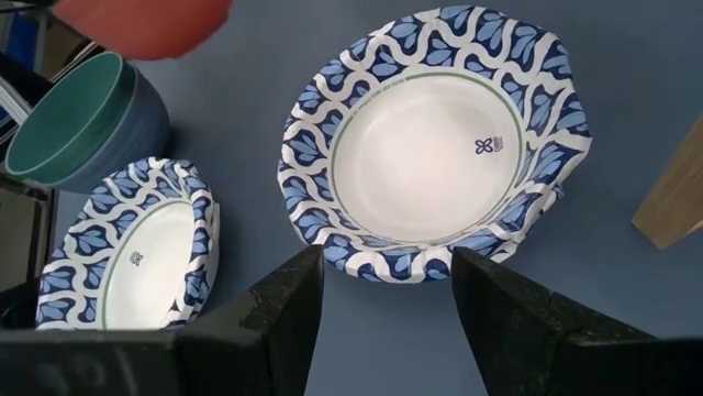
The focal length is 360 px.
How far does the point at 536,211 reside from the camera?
166 mm

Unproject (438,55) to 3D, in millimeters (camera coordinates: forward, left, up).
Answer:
(255, -57, 105)

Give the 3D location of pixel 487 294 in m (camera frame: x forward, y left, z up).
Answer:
(0.080, -0.029, -0.021)

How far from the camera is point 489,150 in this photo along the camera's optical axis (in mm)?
232

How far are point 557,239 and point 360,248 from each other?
0.115 metres

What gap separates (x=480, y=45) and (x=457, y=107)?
4.2 centimetres

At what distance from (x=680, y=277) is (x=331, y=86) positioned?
23.8 centimetres

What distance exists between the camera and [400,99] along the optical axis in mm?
273

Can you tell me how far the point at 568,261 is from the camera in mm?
199

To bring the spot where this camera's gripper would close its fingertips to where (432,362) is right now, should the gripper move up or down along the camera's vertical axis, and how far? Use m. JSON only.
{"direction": "down", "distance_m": 0.075}

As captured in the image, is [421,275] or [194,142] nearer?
[421,275]

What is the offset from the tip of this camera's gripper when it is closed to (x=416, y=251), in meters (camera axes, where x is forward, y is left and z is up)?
(0.071, -0.019, -0.006)

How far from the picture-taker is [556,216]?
0.211 metres

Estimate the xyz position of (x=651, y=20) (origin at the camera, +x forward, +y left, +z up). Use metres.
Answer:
(0.236, -0.197, 0.122)

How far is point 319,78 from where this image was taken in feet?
0.868

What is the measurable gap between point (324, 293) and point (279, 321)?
0.193m

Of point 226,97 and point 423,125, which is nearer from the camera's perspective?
point 423,125

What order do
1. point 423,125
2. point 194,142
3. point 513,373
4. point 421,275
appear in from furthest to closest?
point 194,142, point 423,125, point 421,275, point 513,373

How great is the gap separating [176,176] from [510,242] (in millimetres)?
267

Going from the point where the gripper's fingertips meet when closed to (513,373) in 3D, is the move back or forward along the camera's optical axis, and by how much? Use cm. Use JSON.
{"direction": "back", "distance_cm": 3.9}

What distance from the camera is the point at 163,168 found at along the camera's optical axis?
305mm

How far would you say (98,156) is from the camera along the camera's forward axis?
310 mm

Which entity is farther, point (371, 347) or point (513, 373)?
point (371, 347)

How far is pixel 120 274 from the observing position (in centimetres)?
33.5

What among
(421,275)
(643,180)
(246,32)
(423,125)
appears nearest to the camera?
(421,275)

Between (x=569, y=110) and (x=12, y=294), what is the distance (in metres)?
0.535

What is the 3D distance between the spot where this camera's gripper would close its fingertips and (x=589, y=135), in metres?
0.123
